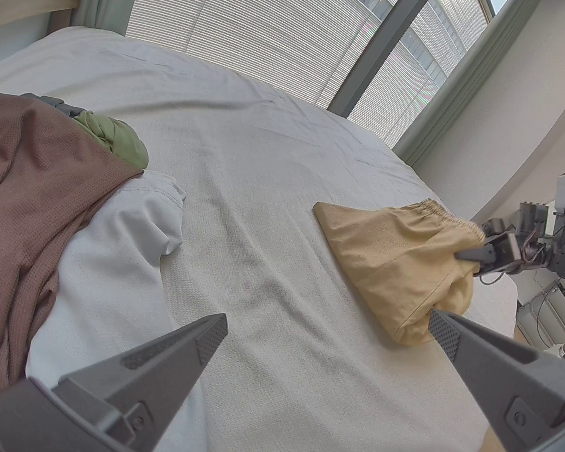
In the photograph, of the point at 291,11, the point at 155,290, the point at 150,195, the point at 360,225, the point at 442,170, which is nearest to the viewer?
the point at 155,290

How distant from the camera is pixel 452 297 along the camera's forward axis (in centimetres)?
23.9

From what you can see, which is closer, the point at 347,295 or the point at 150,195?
the point at 150,195

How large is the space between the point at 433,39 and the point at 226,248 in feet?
6.269

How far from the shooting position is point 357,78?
1.176 metres

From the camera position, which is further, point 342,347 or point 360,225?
point 360,225

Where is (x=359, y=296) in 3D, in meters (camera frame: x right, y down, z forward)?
(0.107, 0.103, 0.291)

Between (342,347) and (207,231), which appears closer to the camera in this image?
(342,347)

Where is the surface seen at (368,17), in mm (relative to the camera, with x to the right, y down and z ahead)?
(472, -1295, 912)

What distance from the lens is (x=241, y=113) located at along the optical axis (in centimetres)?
53.7

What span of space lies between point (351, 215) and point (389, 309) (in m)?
0.176

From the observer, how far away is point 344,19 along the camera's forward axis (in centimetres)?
90.5

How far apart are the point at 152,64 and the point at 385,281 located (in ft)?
2.704

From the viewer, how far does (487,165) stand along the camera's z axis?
4.258ft

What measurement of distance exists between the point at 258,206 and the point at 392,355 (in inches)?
11.12

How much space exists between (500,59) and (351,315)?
8.314 feet

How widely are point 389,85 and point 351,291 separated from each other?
1.607m

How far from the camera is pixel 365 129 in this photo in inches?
54.32

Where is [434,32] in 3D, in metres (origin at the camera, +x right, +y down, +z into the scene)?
(1.023, -1.390, 0.926)

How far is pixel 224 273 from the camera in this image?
23.4 centimetres

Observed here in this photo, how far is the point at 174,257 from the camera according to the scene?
8.61 inches

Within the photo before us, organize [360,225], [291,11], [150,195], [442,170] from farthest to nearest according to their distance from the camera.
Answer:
1. [442,170]
2. [291,11]
3. [360,225]
4. [150,195]

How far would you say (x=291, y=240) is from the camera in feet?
1.026
